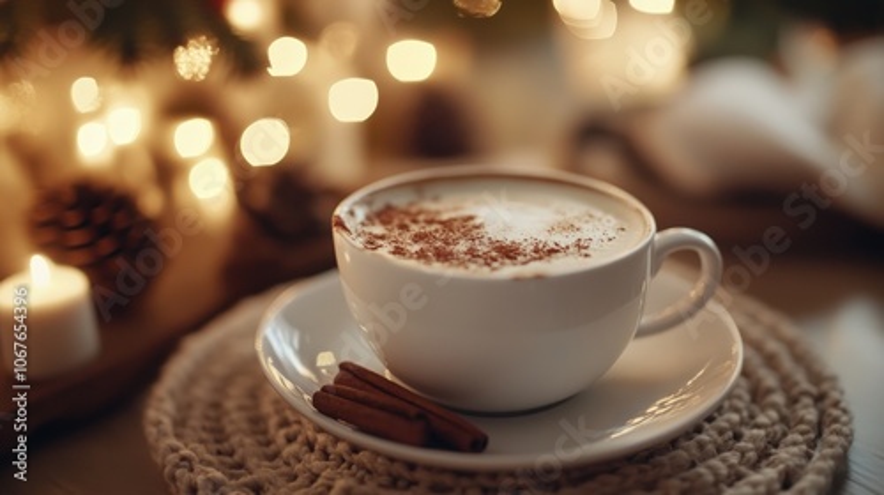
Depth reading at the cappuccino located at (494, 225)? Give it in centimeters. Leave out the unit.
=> 45.2
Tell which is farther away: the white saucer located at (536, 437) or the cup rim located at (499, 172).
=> cup rim
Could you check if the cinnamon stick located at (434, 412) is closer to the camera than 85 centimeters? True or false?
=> true
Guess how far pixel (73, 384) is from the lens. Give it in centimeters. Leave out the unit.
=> 46.9
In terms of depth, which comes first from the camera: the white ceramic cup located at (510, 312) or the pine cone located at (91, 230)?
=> white ceramic cup
